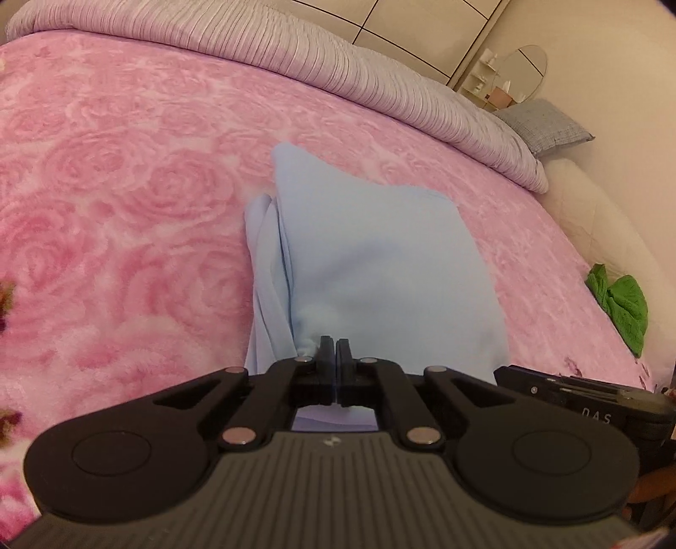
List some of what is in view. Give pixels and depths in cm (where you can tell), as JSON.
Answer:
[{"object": "pink rose-pattern blanket", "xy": [126, 202], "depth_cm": 19.9}, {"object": "light blue garment", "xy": [372, 270]}]

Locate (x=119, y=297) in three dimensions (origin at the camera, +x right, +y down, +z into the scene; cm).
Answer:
(-12.2, 0.8, 15.3)

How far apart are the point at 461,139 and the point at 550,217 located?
0.513 meters

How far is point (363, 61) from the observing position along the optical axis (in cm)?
69.2

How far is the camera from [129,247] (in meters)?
0.177

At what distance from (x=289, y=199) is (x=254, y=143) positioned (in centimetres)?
17.7

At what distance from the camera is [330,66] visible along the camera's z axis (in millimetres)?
642

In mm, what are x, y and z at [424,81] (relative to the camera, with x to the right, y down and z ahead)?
(287, -642, 846)

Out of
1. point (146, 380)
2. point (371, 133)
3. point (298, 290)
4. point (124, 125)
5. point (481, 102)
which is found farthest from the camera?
point (481, 102)

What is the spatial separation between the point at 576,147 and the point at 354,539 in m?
1.585

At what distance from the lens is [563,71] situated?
1055mm

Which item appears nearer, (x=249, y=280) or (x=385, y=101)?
(x=249, y=280)

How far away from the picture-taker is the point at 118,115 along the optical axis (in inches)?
10.32

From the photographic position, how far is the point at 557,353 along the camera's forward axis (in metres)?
0.358

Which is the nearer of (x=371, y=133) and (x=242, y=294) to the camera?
(x=242, y=294)

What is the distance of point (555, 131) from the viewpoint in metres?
1.000

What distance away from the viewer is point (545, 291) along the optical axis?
19.56 inches

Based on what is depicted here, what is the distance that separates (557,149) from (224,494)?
153.7 cm
